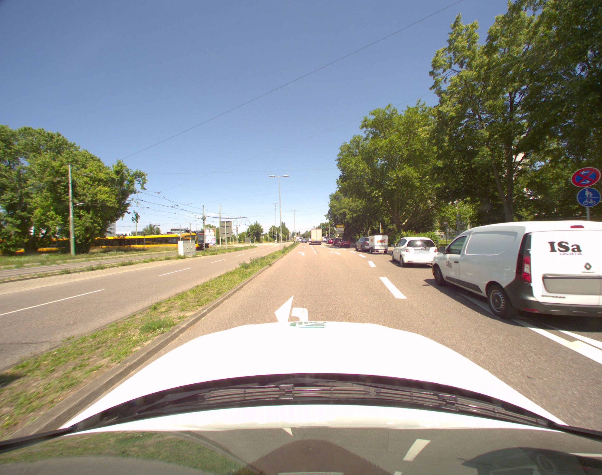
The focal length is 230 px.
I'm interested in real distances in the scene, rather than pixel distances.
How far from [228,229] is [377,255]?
23.6 m

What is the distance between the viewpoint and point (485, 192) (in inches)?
666

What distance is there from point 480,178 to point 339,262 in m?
15.6

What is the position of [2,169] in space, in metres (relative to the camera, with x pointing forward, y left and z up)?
(27.02, 36.35, 7.87)

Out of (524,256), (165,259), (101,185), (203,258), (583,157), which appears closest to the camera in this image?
(524,256)

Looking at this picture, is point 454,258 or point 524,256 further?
point 454,258

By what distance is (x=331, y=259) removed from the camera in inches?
619

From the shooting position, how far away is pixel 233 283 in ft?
25.1

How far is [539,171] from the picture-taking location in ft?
50.6

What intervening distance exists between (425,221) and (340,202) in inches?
963

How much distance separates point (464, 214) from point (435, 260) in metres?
23.7

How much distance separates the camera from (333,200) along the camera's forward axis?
68229 mm

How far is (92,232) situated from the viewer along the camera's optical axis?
1128 inches

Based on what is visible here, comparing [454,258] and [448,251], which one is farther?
[448,251]

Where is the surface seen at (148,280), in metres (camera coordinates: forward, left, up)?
(9.50, 6.63, -1.87)

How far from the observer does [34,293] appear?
7945 mm

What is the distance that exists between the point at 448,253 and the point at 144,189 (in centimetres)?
4159

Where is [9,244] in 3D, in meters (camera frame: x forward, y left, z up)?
(27.85, 36.61, -1.06)

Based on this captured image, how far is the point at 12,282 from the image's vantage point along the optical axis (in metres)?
9.94

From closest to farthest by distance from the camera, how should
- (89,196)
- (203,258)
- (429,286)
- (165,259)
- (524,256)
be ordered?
(524,256) → (429,286) → (165,259) → (203,258) → (89,196)

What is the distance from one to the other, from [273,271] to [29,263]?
2408 centimetres

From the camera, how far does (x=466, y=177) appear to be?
17.5 meters

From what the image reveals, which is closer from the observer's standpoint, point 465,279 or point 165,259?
point 465,279
